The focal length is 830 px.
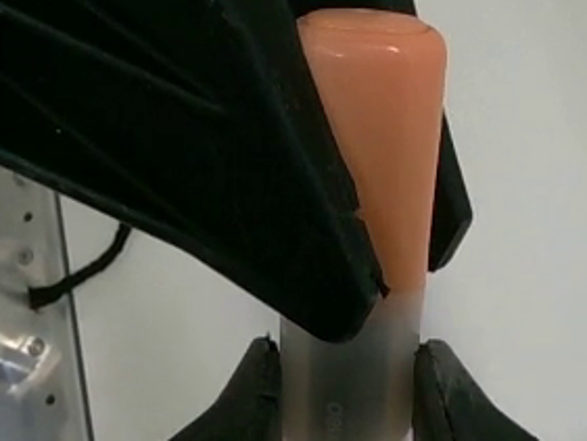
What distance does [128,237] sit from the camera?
0.52 metres

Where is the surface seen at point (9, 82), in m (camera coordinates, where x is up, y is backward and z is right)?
(0.021, -0.133, -0.044)

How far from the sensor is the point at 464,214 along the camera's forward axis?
14.1 cm

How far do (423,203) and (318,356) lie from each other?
0.099 ft

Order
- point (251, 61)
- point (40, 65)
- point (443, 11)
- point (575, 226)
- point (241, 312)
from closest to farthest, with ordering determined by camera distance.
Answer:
point (251, 61), point (40, 65), point (575, 226), point (241, 312), point (443, 11)

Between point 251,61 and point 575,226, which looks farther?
point 575,226

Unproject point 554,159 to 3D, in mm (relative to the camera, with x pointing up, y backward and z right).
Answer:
(35, -468, 152)

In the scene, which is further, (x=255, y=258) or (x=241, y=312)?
(x=241, y=312)

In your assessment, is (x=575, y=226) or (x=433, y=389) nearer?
(x=433, y=389)

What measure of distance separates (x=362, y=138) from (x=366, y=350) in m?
0.04

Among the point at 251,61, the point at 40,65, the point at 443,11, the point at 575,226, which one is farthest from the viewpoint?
the point at 443,11

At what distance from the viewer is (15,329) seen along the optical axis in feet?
1.60

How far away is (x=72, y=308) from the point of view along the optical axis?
515 millimetres

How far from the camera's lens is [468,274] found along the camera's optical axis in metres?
0.46

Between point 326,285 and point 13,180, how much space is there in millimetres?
468

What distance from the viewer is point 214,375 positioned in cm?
47.5

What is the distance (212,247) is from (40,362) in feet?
1.32

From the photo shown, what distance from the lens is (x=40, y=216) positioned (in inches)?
21.01

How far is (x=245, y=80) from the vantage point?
109 mm

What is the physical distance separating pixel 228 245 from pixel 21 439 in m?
0.40

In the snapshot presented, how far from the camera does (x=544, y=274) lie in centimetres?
44.7

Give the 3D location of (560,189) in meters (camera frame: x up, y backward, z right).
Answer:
(0.018, -0.461, 0.154)
